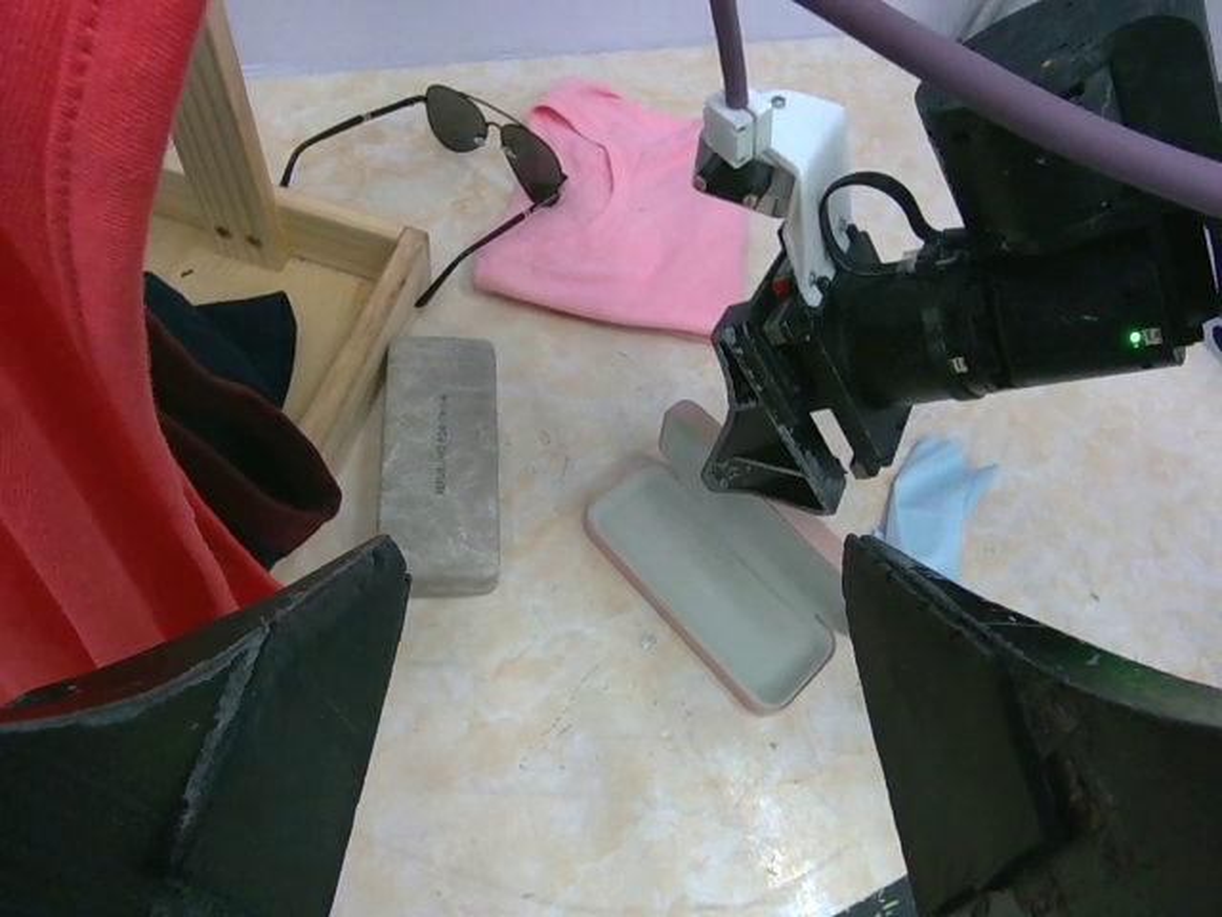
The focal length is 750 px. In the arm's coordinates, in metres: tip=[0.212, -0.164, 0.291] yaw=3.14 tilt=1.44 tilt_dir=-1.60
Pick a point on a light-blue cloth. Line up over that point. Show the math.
Light-blue cloth: at (936, 488)
Going straight down, the gripper lands at: (534, 782)
Gap right in the image: about 0.267 m
Gap up in the image: about 0.199 m
Image right, in the arm's axes = (cos(yaw), sin(yaw)) = (cos(3.14), sin(3.14)) = (-1.000, 0.002)
Image up, in the arm's axes = (-sin(yaw), cos(yaw)) = (-0.002, -1.000)
Move = gap right * image right + gap up * image up = 0.267 * (-1.000, 0.002) + 0.199 * (-0.002, -1.000) = (-0.267, -0.198) m
Goal = tip + move = (0.212, -0.164) + (-0.267, -0.198) = (-0.055, -0.362) m
Length of the move = sqrt((-0.267)^2 + (-0.198)^2) = 0.332 m
Lined up before the move (within 0.02 m)? 0.332 >= 0.02, so no
